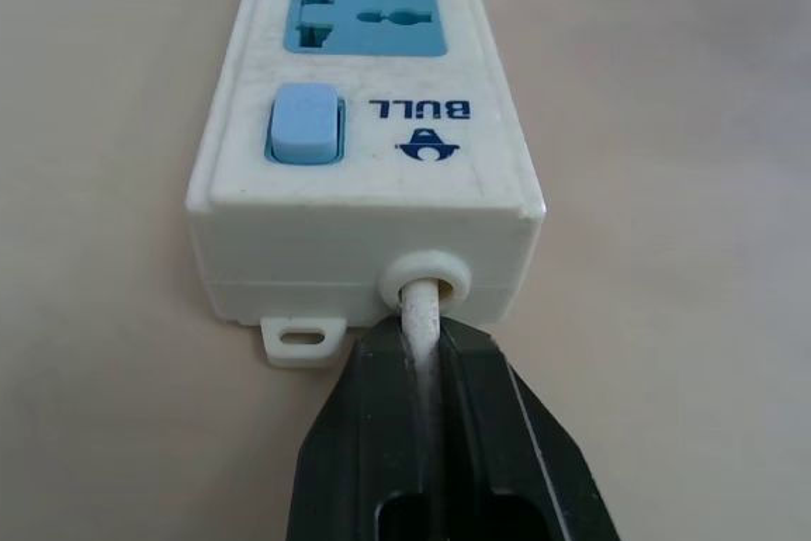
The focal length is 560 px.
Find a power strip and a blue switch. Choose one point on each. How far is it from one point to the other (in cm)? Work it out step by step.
Power strip: at (363, 165), depth ≈ 9.4 cm
Blue switch: at (305, 122), depth ≈ 9.5 cm
Gap across the image ≈ 1.2 cm
Depth gap = 9.5 − 9.4 = 0.1 cm
Distance = √(gap across the image² + depth gap²) = √(1.2² + 0.1²) = 1.2 cm
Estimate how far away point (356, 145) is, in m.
0.097
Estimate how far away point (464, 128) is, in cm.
10.2
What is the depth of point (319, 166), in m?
0.093
